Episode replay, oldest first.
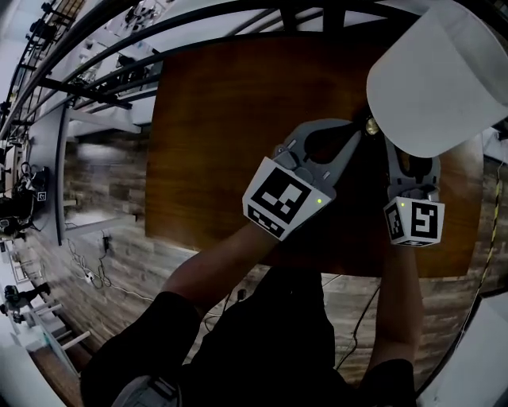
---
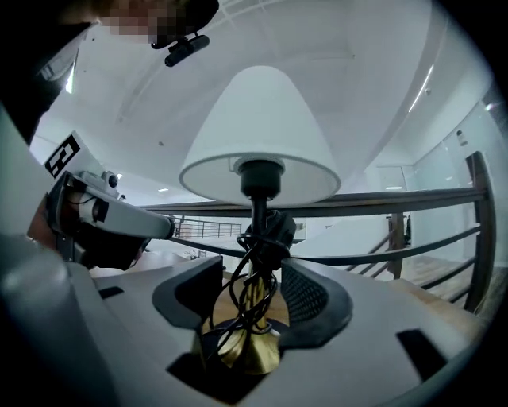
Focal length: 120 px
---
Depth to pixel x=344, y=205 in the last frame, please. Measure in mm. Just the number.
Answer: 391
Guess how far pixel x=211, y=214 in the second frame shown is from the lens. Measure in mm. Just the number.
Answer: 663
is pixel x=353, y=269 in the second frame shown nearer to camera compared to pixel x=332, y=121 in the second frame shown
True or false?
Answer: true
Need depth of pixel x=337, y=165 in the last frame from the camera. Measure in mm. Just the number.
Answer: 3771
